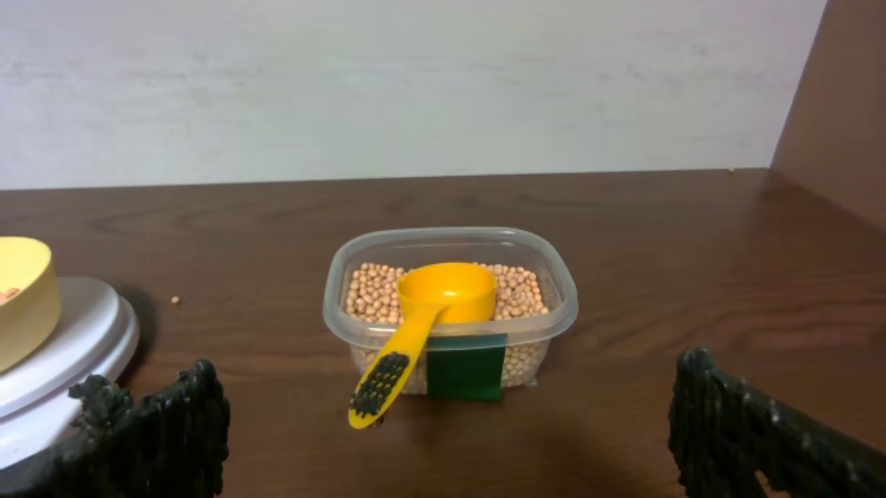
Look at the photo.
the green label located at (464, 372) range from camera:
279 millimetres
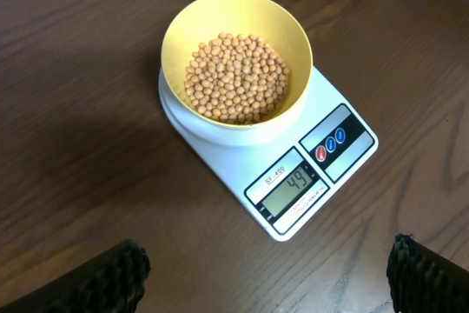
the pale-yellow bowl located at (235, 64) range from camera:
256 millimetres
